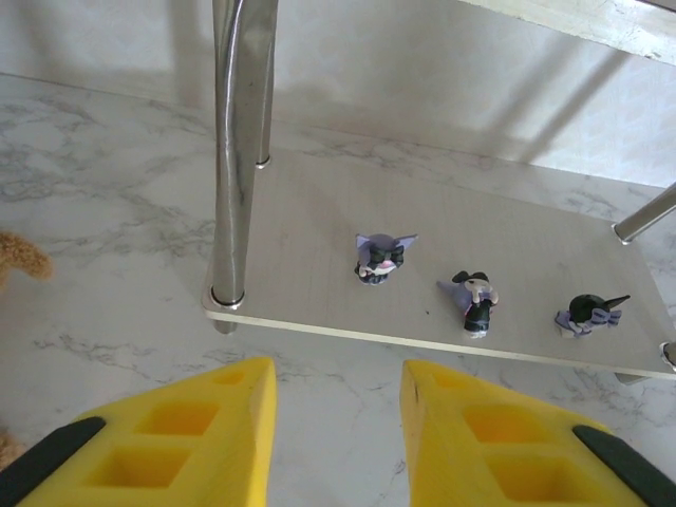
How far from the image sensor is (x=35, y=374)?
33.6cm

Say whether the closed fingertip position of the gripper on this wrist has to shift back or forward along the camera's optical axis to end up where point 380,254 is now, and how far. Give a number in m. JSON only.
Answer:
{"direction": "forward", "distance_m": 0.245}

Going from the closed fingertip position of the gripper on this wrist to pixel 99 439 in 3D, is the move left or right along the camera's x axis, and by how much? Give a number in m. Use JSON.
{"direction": "left", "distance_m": 0.035}

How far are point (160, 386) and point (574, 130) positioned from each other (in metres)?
0.631

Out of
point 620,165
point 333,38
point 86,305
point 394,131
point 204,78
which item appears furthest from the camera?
point 620,165

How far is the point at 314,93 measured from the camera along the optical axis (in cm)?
53.1

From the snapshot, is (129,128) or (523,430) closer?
(523,430)

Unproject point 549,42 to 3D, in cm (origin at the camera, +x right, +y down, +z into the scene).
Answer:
(25.0, -24.5, 48.1)

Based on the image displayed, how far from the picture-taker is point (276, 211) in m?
0.403

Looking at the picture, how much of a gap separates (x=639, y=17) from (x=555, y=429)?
0.456 feet

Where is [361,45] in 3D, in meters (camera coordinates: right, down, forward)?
(0.029, -0.239, 0.478)

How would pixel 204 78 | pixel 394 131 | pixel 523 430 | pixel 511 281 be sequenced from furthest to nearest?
pixel 394 131 → pixel 204 78 → pixel 511 281 → pixel 523 430

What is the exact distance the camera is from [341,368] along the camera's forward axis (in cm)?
40.4

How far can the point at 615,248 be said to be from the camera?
50.0 centimetres

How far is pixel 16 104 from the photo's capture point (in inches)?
18.66

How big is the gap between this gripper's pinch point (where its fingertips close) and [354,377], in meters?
0.321

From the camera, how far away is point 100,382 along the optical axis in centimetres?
34.5

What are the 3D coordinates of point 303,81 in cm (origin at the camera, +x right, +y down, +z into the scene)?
(-4.1, -21.2, 51.5)

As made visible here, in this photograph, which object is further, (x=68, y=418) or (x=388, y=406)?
(x=388, y=406)

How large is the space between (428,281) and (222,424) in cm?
35.7

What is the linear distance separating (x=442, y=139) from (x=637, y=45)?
19.00 inches

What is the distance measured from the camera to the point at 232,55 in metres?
0.154

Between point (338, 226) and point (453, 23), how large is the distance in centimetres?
26.7

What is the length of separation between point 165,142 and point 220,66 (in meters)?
0.381

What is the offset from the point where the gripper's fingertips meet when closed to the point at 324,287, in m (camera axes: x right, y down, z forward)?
(-0.012, 0.003, 0.276)

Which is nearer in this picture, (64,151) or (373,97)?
(64,151)

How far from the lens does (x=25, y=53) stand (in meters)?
0.473
